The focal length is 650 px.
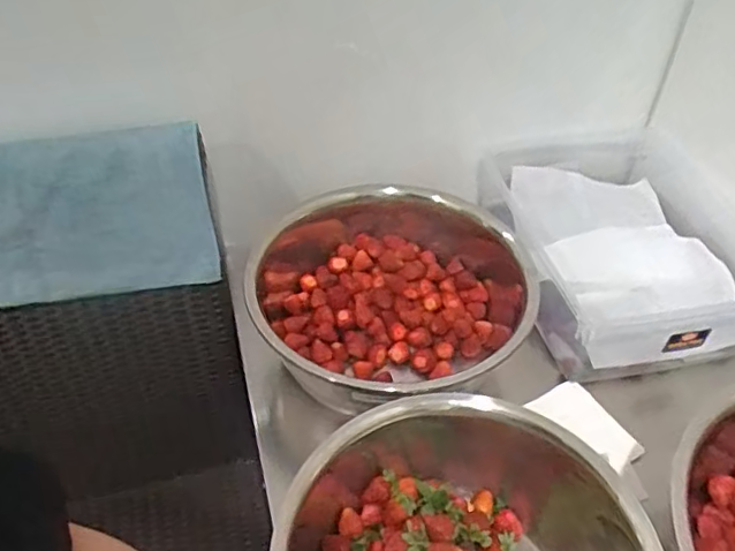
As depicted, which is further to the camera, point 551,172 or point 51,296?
point 551,172

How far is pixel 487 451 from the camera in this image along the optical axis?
67.9 cm

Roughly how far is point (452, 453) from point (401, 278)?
236mm

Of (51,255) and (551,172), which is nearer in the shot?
(51,255)

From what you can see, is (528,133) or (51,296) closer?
(51,296)

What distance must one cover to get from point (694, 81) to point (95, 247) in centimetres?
82.9

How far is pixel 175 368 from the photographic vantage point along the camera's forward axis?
88.3 centimetres

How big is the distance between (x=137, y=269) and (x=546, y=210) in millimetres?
543

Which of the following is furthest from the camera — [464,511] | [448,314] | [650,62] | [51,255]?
[650,62]

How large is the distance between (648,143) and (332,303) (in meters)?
0.552

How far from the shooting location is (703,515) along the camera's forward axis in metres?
0.657

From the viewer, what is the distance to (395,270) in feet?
2.739

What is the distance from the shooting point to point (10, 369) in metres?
0.821

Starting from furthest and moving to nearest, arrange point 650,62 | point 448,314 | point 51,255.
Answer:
point 650,62 > point 448,314 > point 51,255

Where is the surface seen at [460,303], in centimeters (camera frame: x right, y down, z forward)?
(11.7, 3.6, 82.0)

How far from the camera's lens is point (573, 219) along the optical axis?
2.926 feet

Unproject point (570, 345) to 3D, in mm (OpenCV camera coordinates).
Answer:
(245, 84, 781)

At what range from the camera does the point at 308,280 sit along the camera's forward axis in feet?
2.715

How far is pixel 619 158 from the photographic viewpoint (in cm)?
99.7

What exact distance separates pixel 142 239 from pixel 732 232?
2.779 ft

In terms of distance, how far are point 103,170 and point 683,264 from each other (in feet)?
2.353

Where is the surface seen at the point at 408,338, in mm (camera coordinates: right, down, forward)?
(50, 77, 793)

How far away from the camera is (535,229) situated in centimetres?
86.5
